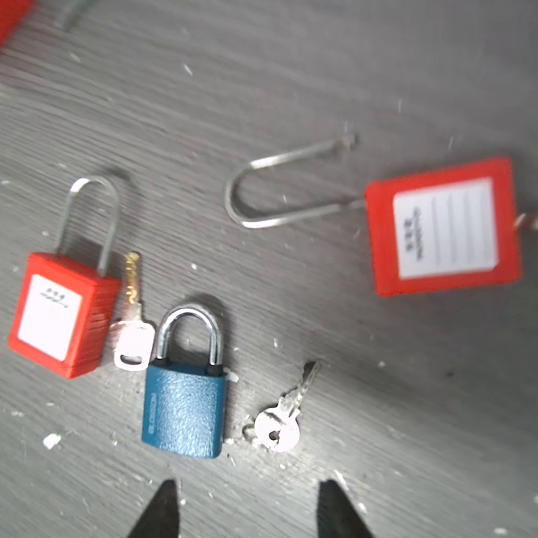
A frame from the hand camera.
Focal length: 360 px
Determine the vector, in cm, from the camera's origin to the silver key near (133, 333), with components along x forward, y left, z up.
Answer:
(17.5, 5.7, -1.8)
